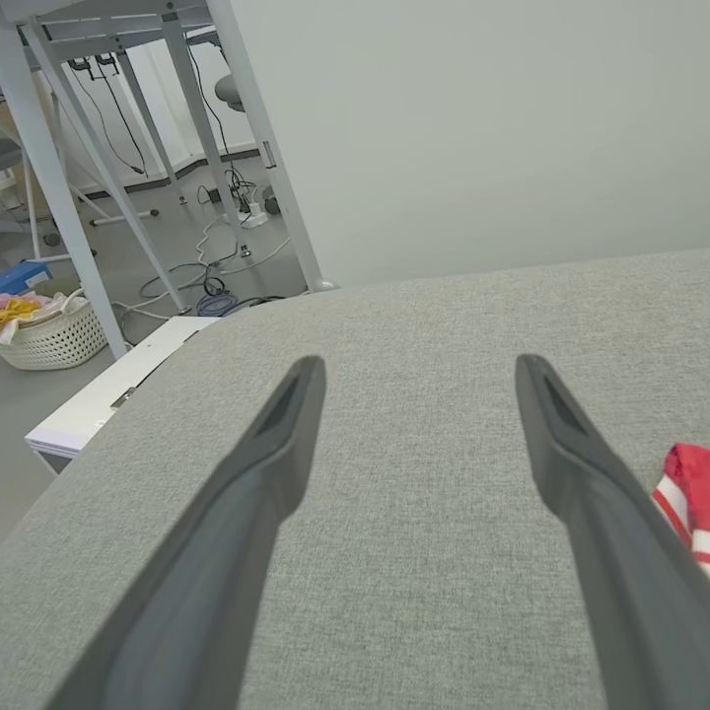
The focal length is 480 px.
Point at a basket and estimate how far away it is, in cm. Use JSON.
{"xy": [56, 343], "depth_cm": 114.7}
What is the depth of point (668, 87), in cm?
50.4
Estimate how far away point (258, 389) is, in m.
0.342
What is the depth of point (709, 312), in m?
0.296
